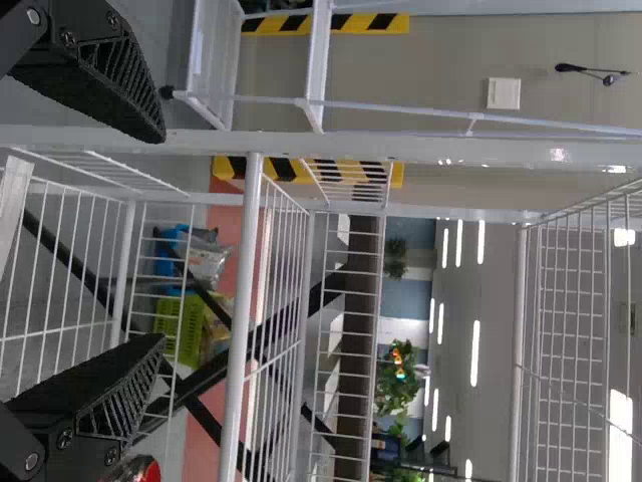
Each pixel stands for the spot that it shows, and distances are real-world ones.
pixel x=608, y=115 to pixel x=615, y=54 straight line ... 0.24 m
measured distance pixel x=487, y=184 to pixel x=466, y=68 ... 0.47 m
pixel x=487, y=184 depth (from camera) ... 1.51 m
